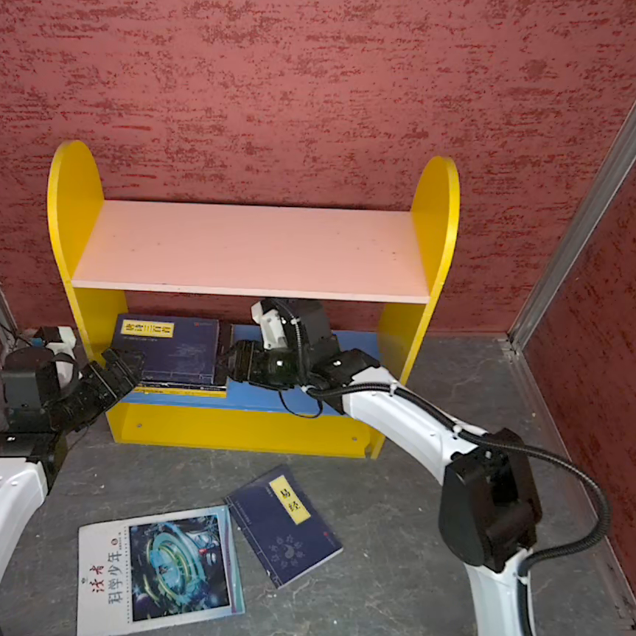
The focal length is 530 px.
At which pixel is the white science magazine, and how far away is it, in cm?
(149, 572), 88.0 cm
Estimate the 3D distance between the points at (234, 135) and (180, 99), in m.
0.11
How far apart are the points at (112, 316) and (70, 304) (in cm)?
20.6
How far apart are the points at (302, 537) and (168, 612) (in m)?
0.25
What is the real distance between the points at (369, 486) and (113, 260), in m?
0.61
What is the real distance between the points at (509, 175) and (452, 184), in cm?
41.7
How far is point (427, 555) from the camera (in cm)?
91.2
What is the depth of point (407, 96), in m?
0.87
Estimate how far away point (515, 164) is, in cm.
96.9
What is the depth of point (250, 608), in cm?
84.8
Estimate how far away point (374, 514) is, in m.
0.96
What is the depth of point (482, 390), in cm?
115.5
